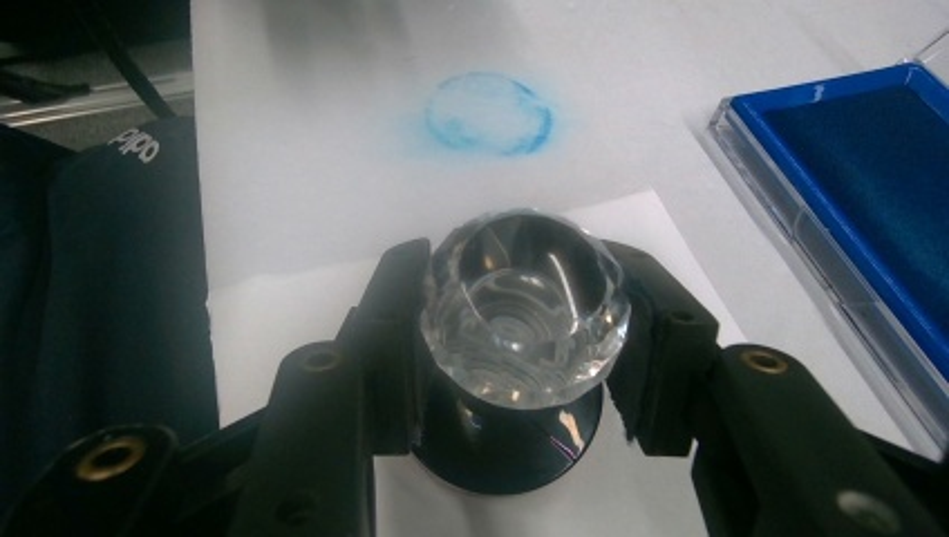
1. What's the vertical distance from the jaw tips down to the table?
0.033 meters
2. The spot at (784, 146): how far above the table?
0.015 meters
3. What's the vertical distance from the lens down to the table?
0.133 meters
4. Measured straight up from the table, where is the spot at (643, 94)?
0.000 meters
